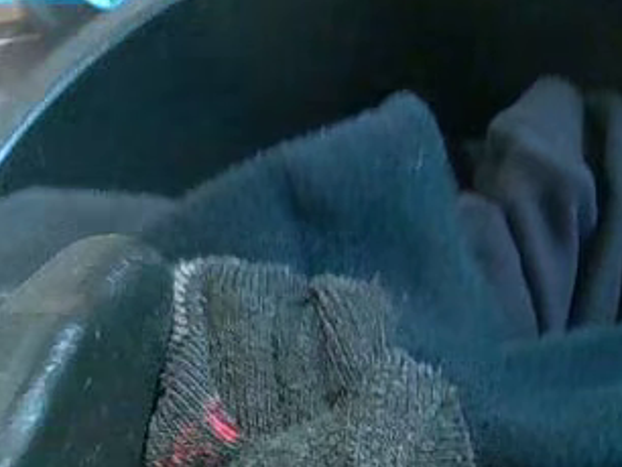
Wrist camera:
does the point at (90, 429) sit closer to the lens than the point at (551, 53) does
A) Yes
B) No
A
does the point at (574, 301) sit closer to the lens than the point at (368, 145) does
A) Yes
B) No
B
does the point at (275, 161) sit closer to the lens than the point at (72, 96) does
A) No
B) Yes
B
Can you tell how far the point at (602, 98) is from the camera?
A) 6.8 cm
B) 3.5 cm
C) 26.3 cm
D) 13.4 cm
C
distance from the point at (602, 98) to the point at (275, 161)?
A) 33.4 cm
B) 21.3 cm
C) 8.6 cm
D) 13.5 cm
D
